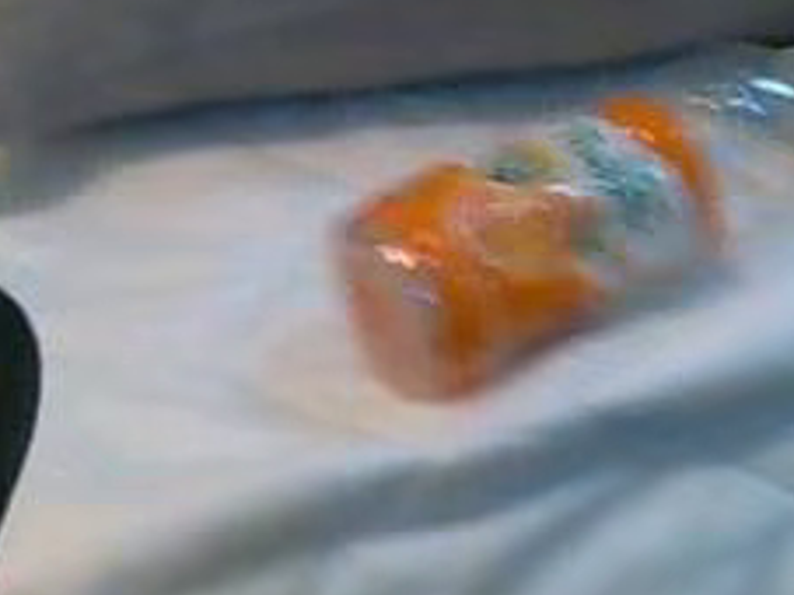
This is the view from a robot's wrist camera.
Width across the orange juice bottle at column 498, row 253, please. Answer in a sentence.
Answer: The physical width of the orange juice bottle at column 498, row 253 comes out to 5.1 cm.
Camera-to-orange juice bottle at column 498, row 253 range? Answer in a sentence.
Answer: The distance from the camera to the orange juice bottle at column 498, row 253 comes out to 36.4 cm.
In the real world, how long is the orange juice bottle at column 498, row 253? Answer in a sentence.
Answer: The real-world length of the orange juice bottle at column 498, row 253 comes to approximately 10.6 cm.
